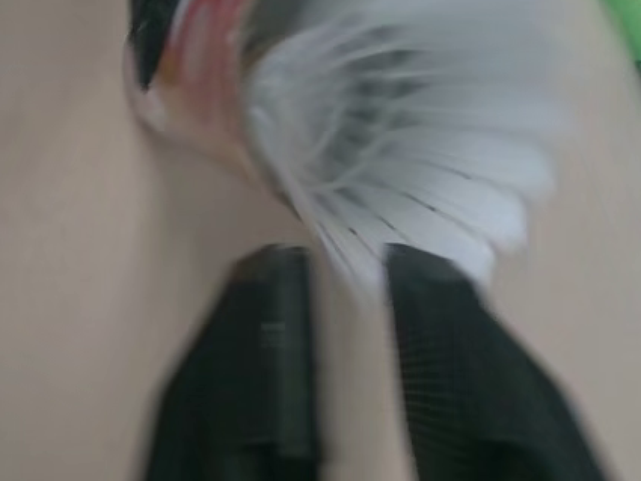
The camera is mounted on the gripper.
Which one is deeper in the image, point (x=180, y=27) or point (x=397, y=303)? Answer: point (x=180, y=27)
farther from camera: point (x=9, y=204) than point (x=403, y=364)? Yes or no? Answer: Yes
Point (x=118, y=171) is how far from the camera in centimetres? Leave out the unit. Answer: 21.5
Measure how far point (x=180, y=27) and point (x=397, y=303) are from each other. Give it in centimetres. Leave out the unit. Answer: 11.1
